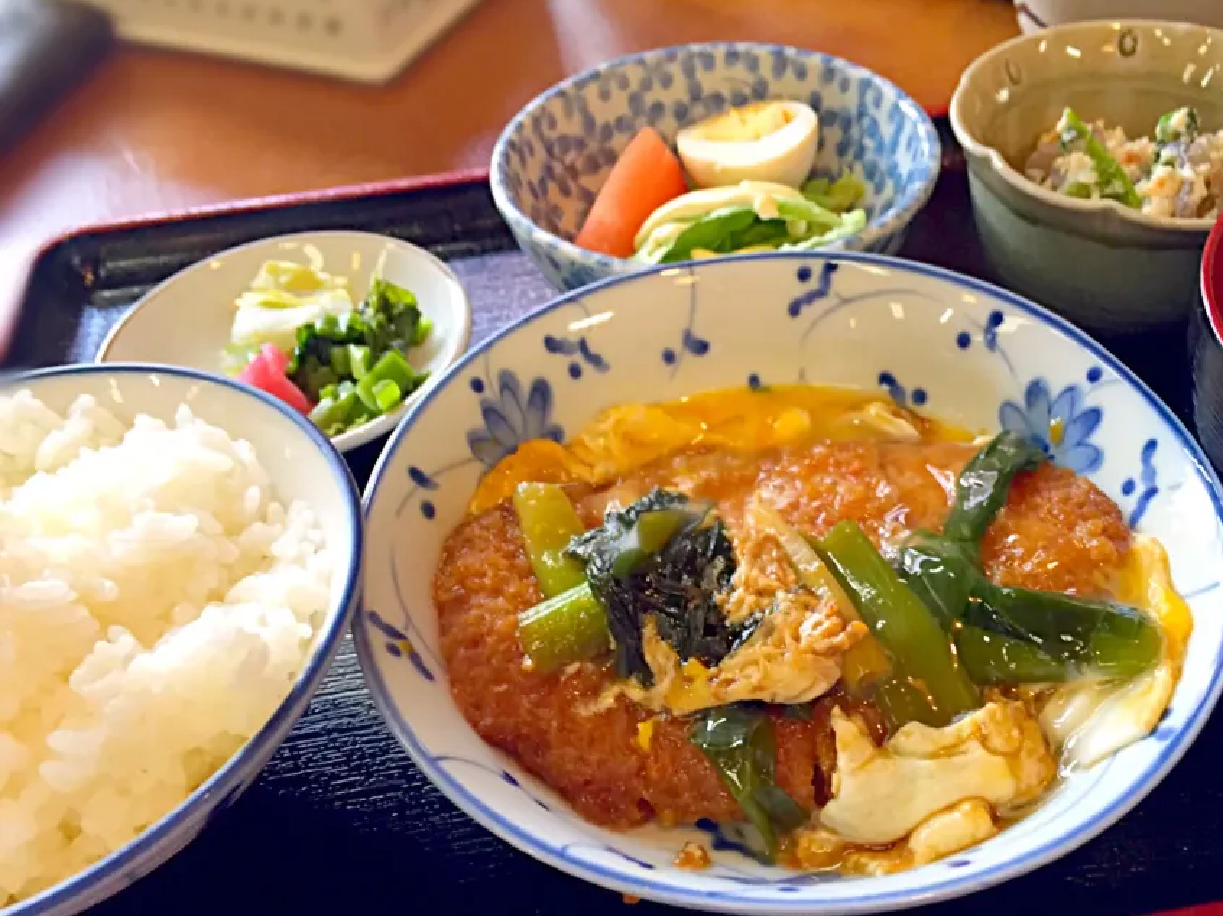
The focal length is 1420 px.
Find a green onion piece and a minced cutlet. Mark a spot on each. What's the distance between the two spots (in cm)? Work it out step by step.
Green onion piece: at (901, 632), depth ≈ 29.9 cm
Minced cutlet: at (810, 500), depth ≈ 33.2 cm
Difference across the image ≈ 3.2 cm
Depth difference = 33.2 - 29.9 = 3.3 cm
Straight-line distance = √(difference across the image² + depth difference²) = √(3.2² + 3.3²) = 4.6 cm
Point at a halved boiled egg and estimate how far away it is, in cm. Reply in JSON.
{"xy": [752, 145], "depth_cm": 44.1}
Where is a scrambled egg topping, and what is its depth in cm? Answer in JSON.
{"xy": [936, 776], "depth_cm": 28.2}
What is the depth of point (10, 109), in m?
0.592
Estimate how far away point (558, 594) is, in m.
0.317
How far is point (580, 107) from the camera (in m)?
0.450
